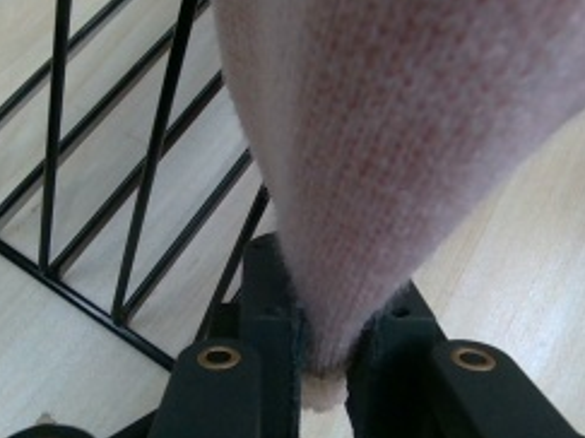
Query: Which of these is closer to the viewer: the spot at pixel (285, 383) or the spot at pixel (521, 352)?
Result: the spot at pixel (285, 383)
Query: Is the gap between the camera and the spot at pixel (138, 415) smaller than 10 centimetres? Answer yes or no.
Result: No.
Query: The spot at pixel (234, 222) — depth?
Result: I'd estimate 21.1 centimetres.
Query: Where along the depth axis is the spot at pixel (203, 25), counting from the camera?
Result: The camera is 24.9 centimetres from the spot at pixel (203, 25).
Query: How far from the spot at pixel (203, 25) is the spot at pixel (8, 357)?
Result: Looks like 16.8 centimetres.
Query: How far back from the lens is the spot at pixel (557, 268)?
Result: About 22.2 centimetres.
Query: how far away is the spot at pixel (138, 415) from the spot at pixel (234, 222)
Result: Best guess: 8.1 centimetres.
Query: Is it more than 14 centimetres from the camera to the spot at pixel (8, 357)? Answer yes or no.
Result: Yes.
